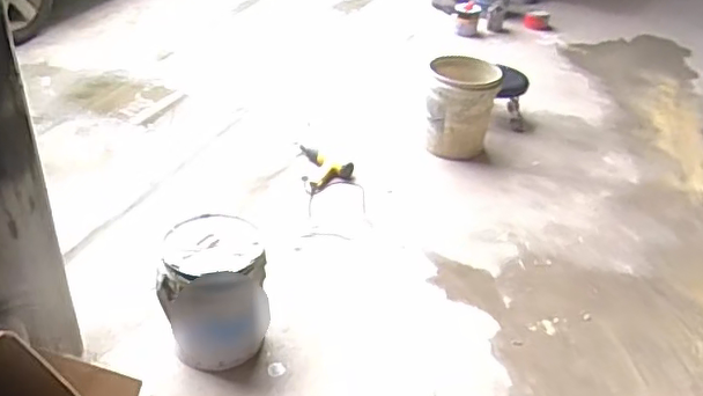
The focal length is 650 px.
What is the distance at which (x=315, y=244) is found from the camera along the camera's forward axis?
2227 mm

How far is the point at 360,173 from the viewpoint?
8.630 ft

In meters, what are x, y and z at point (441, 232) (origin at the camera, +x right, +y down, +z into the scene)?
(0.323, 0.123, 2.351)

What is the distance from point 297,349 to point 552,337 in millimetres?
722

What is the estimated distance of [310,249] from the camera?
86.88 inches

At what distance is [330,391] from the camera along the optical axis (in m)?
1.73

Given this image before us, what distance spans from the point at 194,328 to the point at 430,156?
146.6 centimetres

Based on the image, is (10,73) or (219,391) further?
(219,391)

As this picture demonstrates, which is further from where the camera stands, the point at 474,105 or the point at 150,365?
the point at 474,105

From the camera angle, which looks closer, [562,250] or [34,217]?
[34,217]

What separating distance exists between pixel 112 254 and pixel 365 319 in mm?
883

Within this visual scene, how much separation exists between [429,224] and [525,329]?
1.986 ft

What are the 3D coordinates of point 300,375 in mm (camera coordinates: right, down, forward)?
(-139, 479, 1761)

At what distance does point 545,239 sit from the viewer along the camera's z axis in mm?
2301

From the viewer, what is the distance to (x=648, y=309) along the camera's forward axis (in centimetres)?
182.5

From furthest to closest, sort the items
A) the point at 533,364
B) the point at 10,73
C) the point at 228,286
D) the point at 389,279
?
the point at 389,279 > the point at 533,364 > the point at 228,286 > the point at 10,73

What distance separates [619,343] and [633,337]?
4.3 cm

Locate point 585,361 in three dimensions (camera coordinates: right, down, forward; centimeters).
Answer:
(62.8, 43.9, 174.8)

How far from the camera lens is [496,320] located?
1986mm

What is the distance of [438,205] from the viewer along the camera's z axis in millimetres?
2489

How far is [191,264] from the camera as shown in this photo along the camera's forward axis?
1.63 meters

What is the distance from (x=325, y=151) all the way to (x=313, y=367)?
48.45 inches

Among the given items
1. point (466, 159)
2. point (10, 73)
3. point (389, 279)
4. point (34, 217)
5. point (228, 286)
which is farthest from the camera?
point (466, 159)
